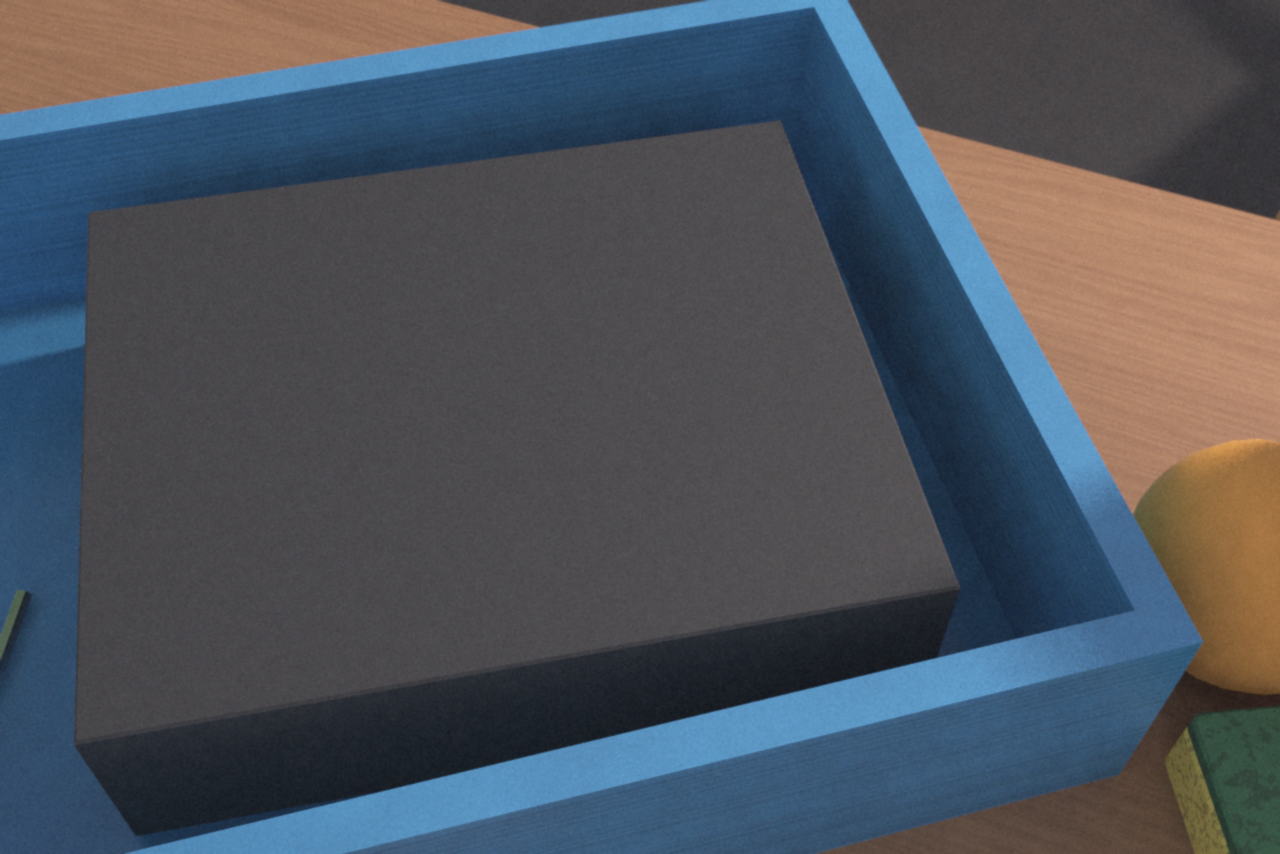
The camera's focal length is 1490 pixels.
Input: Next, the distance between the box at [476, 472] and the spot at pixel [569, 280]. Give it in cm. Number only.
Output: 7.3
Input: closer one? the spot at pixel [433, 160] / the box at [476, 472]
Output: box at [476, 472]
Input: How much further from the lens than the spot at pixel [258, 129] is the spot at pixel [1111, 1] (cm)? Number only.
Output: 160.7
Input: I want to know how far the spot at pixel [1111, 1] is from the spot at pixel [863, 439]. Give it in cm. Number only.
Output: 187.7
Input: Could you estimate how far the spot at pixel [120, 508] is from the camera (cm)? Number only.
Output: 39.0
